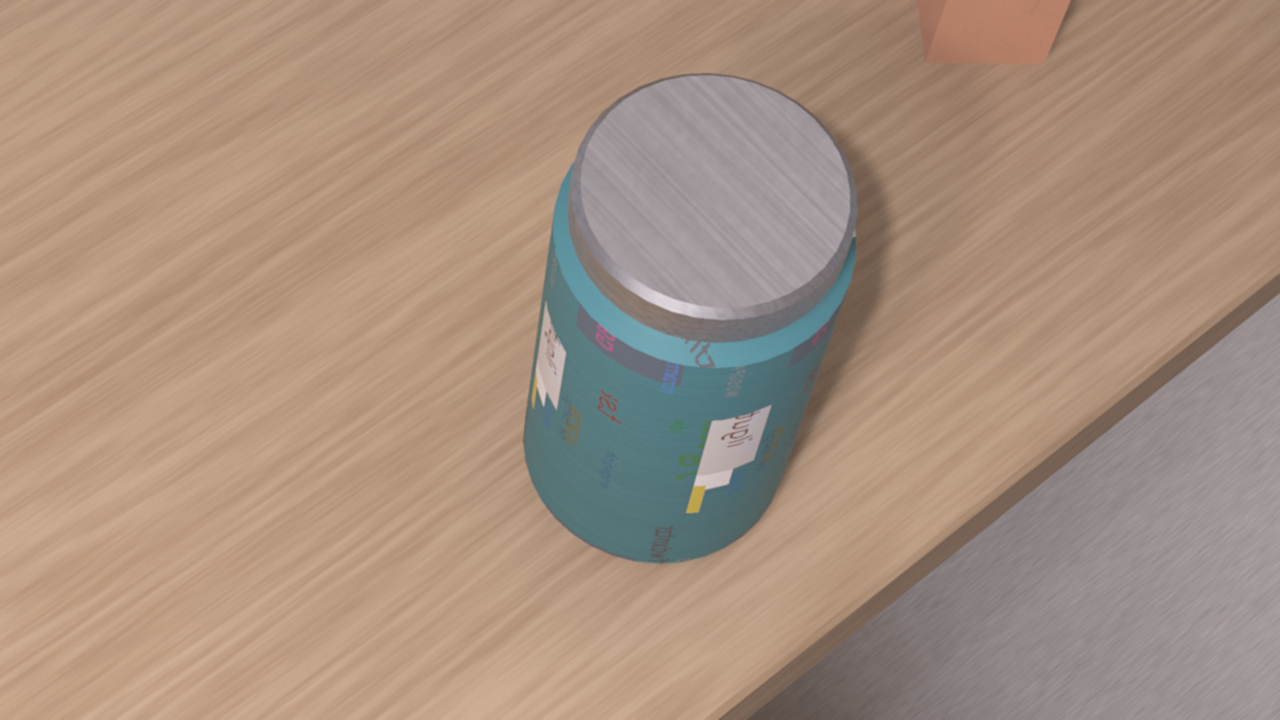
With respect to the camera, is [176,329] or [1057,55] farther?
[1057,55]

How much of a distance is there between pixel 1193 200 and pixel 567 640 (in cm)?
24.0

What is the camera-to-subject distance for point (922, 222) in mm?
769

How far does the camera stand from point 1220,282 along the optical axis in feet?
2.52

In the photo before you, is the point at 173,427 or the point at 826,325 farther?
the point at 173,427

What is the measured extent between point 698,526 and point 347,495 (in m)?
0.10

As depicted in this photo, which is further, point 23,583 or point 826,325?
point 23,583

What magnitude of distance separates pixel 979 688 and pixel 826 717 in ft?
0.31

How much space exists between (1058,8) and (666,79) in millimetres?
203

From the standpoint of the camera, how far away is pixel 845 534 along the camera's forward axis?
0.72 meters

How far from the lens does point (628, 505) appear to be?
672 millimetres

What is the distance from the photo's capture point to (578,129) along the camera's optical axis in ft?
2.53

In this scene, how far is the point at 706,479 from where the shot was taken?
0.66 metres

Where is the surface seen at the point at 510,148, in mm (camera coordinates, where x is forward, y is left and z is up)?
(766, 38, 62)

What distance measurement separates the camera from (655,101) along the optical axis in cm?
61.0

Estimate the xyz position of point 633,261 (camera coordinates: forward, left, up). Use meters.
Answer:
(0.589, 0.001, 0.022)

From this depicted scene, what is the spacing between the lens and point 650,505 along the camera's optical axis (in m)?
0.67

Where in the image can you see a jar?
[685, 314]
